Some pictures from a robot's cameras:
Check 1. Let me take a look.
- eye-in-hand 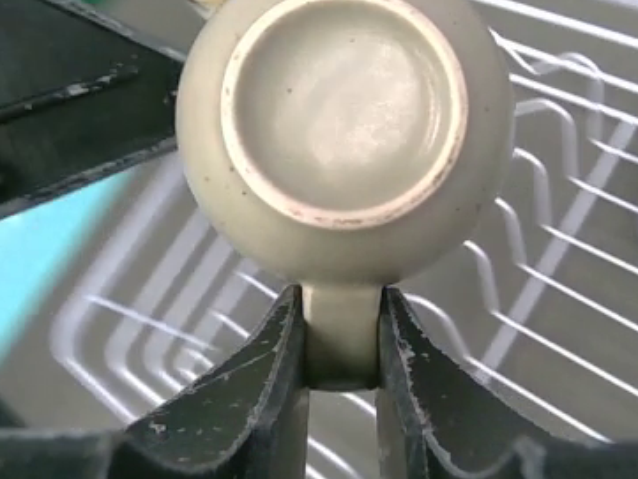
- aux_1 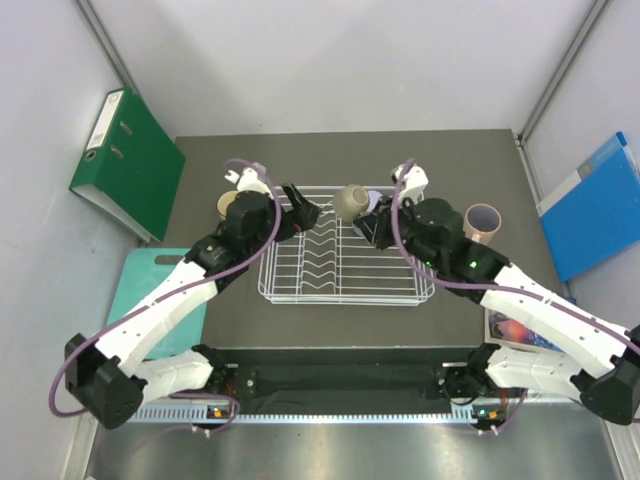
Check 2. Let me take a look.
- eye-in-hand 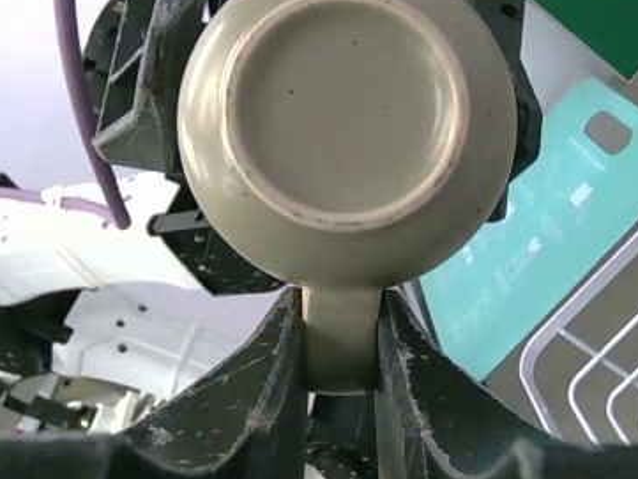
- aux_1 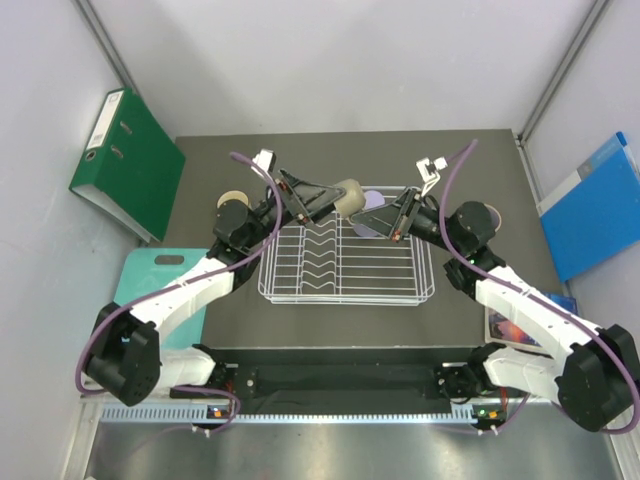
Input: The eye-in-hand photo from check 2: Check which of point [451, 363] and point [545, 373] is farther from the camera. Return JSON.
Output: {"value": "point [545, 373]"}
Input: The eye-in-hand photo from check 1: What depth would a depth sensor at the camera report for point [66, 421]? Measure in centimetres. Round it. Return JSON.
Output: {"value_cm": 51}
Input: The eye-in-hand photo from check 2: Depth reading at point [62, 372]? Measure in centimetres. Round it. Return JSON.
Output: {"value_cm": 53}
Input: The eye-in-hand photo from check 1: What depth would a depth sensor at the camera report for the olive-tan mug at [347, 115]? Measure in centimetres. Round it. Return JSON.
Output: {"value_cm": 11}
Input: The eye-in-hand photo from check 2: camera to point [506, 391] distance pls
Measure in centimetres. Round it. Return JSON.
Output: {"value_cm": 60}
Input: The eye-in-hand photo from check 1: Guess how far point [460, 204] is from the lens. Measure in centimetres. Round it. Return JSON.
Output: {"value_cm": 11}
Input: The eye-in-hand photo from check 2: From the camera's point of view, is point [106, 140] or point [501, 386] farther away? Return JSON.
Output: {"value": "point [501, 386]"}
